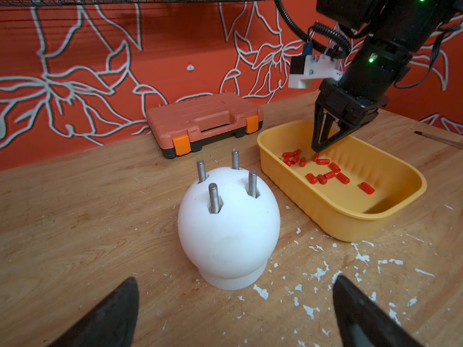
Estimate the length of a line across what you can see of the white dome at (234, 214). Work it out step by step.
Actual size ≈ 10.6 cm
Edges: (184, 251), (270, 189)
Size in the image = √((270 − 184)² + (251 − 189)²) = 106 px
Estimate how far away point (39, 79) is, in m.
0.42
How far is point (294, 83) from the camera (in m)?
0.34
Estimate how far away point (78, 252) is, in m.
0.28
